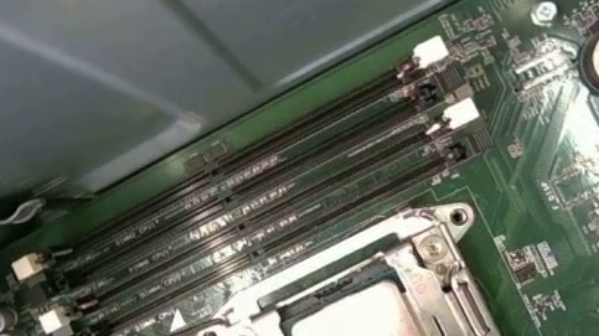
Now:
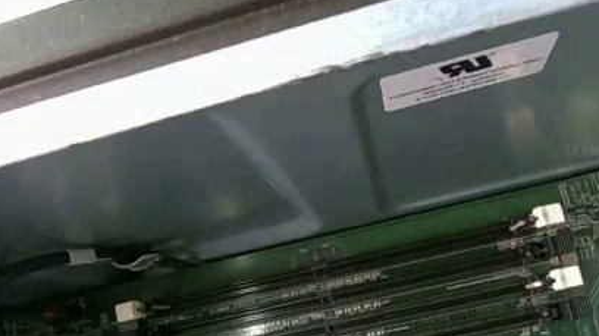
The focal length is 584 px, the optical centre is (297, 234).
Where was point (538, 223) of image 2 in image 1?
[422, 63]
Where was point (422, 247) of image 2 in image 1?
[313, 119]
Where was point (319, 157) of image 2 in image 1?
[140, 46]
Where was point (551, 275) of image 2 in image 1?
[446, 114]
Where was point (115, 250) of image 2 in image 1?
out of view
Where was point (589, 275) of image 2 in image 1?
[487, 104]
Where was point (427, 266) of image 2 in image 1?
[323, 137]
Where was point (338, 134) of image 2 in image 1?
[144, 12]
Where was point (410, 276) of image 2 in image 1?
[308, 153]
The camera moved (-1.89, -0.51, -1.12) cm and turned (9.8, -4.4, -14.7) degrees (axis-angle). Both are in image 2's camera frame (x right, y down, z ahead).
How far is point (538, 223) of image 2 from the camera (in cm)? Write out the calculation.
Match in image 1: (422, 63)
Lens distortion: small
Corrected for the turn = (422, 63) rotated by (-9.8, 4.4, 14.7) degrees = (492, 206)
Shift in x = 492 − 538 = -46 px
Pixels from centre = 492 − 297 = 195 px
Depth = (focal length × move right − pixels from centre × move ahead) ÷ shift = (584 × (-1.89) − 195 × (-1.12)) ÷ (-46) = (-1103.76 − (-218.4)) ÷ (-46) = -885.36 ÷ (-46) = 19.2 cm
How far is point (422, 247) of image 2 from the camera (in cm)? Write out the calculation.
Match in image 1: (313, 119)
Lens distortion: small
Corrected for the turn = (313, 119) rotated by (-9.8, 4.4, 14.7) degrees = (373, 232)
Shift in x = 373 − 422 = -49 px
Pixels from centre = 373 − 297 = 76 px
Depth = (focal length × move right − pixels from centre × move ahead) ÷ shift = (584 × (-1.89) − 76 × (-1.12)) ÷ (-49) = (-1103.76 − (-85.12)) ÷ (-49) = -1018.64 ÷ (-49) = 20.8 cm
